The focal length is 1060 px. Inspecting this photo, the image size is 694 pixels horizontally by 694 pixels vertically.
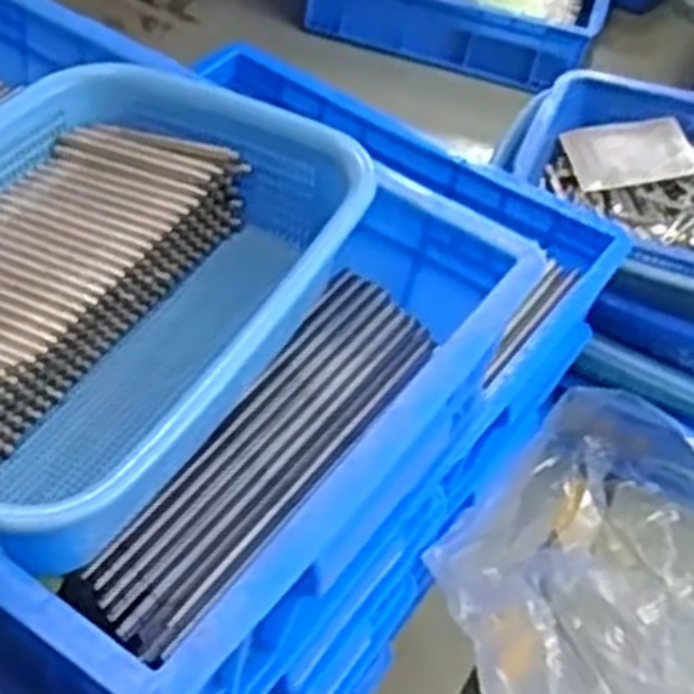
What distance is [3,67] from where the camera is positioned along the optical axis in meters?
0.660

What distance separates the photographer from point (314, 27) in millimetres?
1557

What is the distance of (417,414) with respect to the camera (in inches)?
18.28

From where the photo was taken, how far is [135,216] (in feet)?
1.808

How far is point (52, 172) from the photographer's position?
570 millimetres

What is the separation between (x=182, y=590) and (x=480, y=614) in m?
0.496

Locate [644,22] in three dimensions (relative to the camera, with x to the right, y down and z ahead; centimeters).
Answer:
(42.8, -47.3, 167.5)

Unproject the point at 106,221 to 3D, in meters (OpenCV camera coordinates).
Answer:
(-0.127, -0.066, 0.550)

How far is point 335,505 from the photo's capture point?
422mm

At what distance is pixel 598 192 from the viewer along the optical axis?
40.36 inches

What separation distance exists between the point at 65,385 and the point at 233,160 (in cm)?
15.5

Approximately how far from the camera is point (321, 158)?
1.812 ft

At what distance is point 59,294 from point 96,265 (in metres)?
0.028

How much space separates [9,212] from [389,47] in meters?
1.100

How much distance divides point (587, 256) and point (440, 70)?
2.484 feet

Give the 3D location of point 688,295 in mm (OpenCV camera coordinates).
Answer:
(281, -40, 941)

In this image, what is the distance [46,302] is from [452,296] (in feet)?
0.696

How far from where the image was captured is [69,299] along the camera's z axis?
506 mm
